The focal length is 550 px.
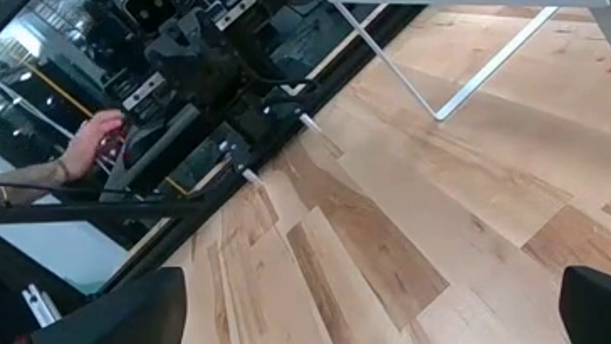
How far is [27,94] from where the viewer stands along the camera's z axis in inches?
133.76

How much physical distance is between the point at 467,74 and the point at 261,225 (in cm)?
27.6

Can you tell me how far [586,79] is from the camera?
0.380 meters

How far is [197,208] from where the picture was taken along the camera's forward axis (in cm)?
77.7

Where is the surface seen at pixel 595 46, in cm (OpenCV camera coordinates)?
(21.6, -9.4, 40.0)

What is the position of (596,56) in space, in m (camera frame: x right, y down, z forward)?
(0.213, -0.085, 0.391)

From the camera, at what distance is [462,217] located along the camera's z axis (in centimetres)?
37.3

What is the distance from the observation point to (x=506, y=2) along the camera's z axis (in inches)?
7.82

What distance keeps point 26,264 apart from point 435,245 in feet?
2.017

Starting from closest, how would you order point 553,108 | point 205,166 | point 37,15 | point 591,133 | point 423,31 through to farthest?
point 591,133
point 553,108
point 423,31
point 205,166
point 37,15

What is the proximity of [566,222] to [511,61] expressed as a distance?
0.218 metres

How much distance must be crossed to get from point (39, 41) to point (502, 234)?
11.556ft

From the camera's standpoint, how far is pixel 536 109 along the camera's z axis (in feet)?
1.304

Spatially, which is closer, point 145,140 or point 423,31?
point 423,31

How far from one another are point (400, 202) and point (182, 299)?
353 mm

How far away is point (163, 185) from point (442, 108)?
30.10 inches

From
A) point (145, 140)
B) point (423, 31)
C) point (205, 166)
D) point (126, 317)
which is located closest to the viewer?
point (126, 317)

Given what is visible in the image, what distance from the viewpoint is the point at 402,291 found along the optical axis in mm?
364

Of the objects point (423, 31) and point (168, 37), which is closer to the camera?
point (168, 37)

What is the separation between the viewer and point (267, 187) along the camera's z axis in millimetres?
698

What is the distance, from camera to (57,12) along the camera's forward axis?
328.1 centimetres

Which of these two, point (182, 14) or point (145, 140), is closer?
point (182, 14)

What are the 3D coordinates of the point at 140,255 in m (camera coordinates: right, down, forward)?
(-0.245, 0.126, 0.819)
